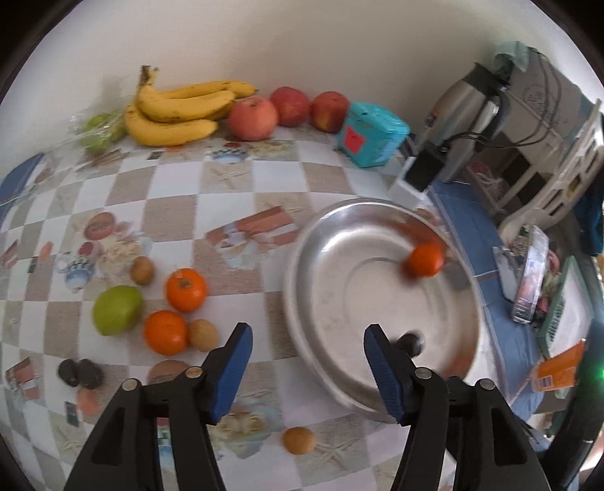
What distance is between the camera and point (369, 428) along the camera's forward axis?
0.167 m

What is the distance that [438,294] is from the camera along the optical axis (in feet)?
0.827

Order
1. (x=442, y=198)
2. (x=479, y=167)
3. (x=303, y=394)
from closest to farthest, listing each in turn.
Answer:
(x=303, y=394) → (x=442, y=198) → (x=479, y=167)

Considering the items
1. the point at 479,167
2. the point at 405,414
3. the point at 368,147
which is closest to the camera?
the point at 405,414

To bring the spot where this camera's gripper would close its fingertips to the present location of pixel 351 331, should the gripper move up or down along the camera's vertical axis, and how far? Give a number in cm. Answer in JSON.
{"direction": "down", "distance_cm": 2.7}

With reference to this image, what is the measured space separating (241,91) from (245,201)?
206mm

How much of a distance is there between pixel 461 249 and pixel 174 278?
14.94 inches

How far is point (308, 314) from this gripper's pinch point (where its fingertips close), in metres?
0.069

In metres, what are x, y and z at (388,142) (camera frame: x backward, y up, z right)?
(-0.291, 0.181, 0.121)

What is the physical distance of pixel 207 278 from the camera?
0.201 metres

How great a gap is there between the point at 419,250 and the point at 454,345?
120 mm

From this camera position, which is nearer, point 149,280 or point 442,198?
point 149,280

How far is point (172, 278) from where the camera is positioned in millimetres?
162

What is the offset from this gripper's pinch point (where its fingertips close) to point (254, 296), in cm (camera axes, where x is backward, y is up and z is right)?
(-7.3, 0.8, -4.6)

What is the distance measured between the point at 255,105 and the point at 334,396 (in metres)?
0.358

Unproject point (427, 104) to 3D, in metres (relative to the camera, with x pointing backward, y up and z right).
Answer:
(-0.406, 0.393, 0.295)

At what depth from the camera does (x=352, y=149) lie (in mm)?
321

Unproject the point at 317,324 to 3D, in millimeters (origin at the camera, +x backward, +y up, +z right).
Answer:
(-201, -52, 10)

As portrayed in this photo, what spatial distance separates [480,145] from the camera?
264mm

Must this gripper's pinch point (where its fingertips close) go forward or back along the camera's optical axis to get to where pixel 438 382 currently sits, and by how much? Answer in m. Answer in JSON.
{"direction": "back", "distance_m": 0.064}

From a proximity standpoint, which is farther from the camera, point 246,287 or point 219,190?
point 219,190

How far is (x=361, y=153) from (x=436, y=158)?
11.4 centimetres

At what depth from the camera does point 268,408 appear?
161 millimetres

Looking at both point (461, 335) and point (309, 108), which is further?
point (309, 108)

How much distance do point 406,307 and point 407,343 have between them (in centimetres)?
5.7

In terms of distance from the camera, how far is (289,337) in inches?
7.64

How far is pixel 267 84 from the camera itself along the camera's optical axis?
0.332m
